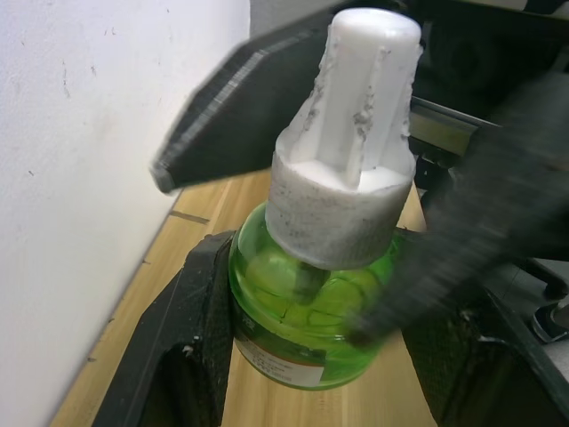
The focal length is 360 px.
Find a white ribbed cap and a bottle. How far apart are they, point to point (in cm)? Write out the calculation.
White ribbed cap: pixel (344, 164), depth ~ 5.6 cm
Bottle: pixel (313, 253), depth ~ 6.2 cm
Gap across the image ~ 1.6 cm
Depth gap = 6.2 - 5.6 = 0.6 cm
Straight-line distance = sqrt(gap across the image**2 + depth gap**2) = sqrt(1.6**2 + 0.6**2) = 1.7 cm
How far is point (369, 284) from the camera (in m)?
0.068
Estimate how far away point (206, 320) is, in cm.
6.1
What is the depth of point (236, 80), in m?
0.066
